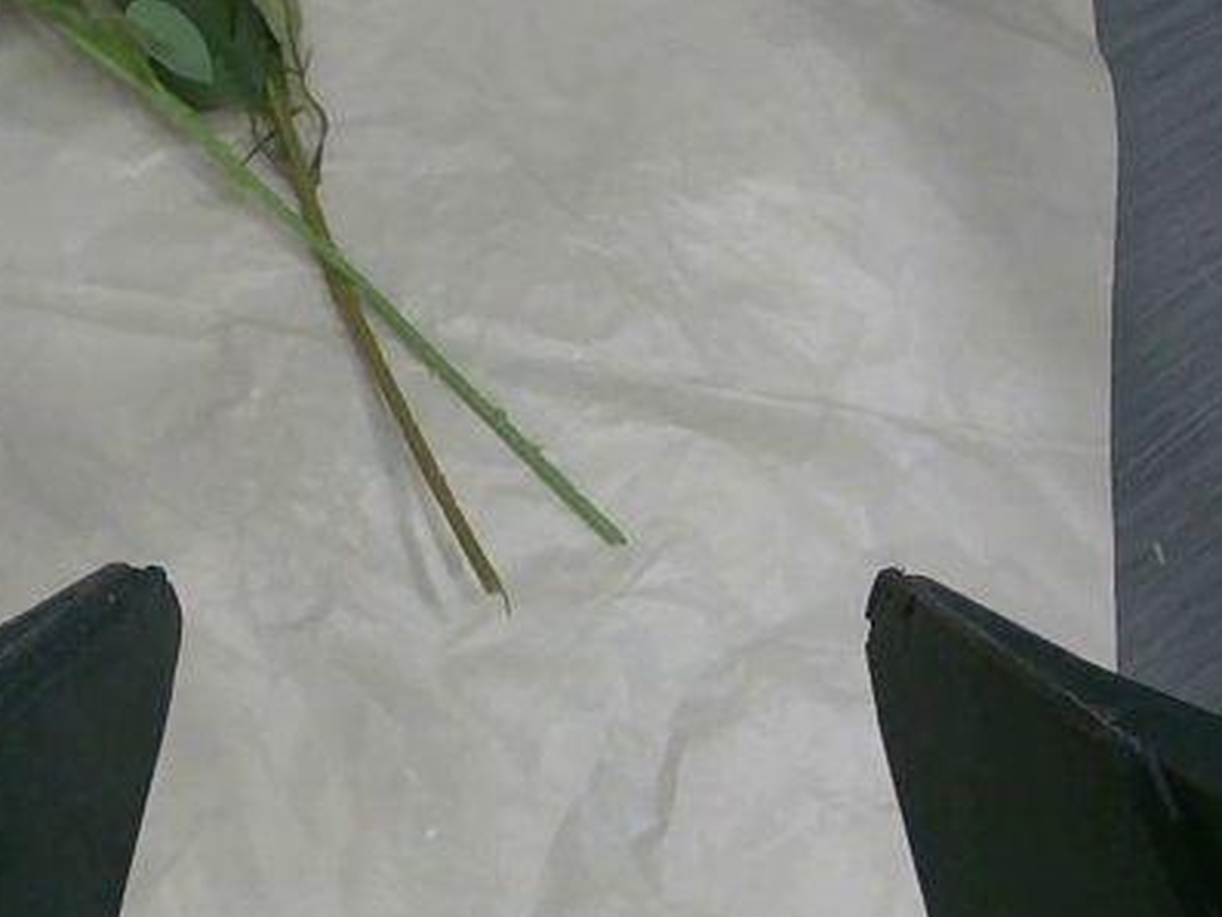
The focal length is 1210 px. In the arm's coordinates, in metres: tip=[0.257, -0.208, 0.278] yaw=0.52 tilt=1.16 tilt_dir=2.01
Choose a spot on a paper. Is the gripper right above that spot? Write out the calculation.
Paper: pixel (718, 96)
Where the gripper would land: (365, 713)
Offset right in the image ≈ 0.128 m
Offset up in the image ≈ 0.240 m
Image right, in the arm's axes = (cos(yaw), sin(yaw)) = (cos(0.52), sin(0.52)) = (0.868, 0.497)
Image up, in the arm's axes = (-sin(yaw), cos(yaw)) = (-0.497, 0.868)
Move = offset right × image right + offset up × image up = 0.128 × (0.868, 0.497) + 0.240 × (-0.497, 0.868) = (-0.008, 0.272) m
New position = tip + move = (0.257, -0.208) + (-0.008, 0.272) = (0.249, 0.064) m
Length of the move = √((-0.008)² + 0.272²) = 0.272 m
Lined up (within 0.02 m)? 0.272 ≥ 0.02, so no
